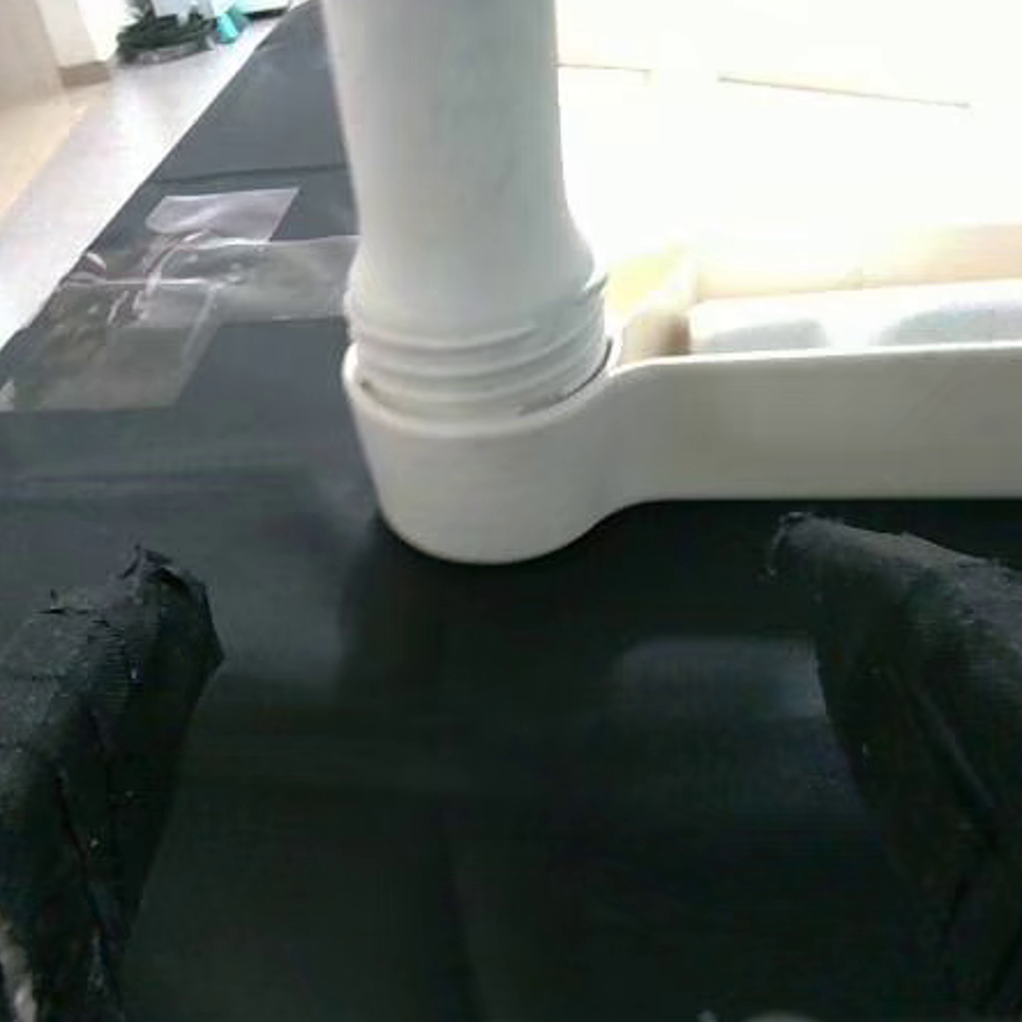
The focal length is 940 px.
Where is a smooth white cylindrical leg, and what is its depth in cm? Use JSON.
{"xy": [476, 289], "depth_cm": 17.5}
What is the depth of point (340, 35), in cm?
15.7
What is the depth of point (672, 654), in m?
0.188
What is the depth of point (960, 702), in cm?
7.2
